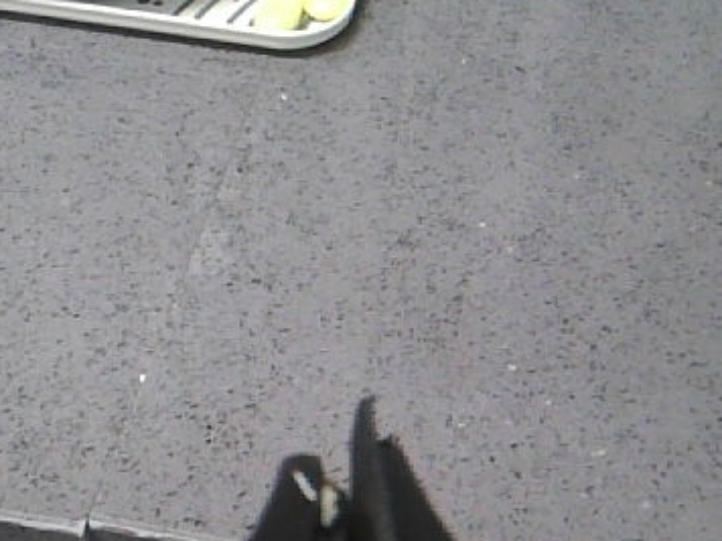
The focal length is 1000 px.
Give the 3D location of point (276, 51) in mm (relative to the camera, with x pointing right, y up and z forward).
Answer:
(-42, 108, 491)

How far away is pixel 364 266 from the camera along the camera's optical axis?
397mm

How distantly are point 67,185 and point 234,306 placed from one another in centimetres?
10.1

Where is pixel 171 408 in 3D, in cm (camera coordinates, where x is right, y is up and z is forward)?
(-6.7, -4.9, 35.2)

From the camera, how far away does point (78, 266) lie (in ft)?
1.29

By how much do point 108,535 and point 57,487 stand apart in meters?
0.03

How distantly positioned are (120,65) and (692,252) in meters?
0.28

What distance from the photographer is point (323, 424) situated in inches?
13.73

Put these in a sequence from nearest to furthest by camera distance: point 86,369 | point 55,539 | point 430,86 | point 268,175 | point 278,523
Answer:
point 278,523, point 55,539, point 86,369, point 268,175, point 430,86

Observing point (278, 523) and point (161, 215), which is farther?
point (161, 215)

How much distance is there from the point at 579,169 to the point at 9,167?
0.818ft

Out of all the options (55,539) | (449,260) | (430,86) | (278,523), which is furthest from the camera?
(430,86)

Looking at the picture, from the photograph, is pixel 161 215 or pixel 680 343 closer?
pixel 680 343

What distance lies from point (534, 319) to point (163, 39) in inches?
9.49

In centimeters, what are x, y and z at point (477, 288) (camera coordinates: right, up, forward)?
(4.6, -0.7, 39.2)

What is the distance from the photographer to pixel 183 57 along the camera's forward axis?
48.6 cm

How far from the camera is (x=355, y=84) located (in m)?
0.48

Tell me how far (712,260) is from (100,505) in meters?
0.25

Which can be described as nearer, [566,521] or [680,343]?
[566,521]

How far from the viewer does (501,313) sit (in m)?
0.38

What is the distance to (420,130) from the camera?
454 millimetres

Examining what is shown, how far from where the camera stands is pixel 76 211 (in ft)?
1.36

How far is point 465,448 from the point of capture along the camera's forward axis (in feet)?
1.13
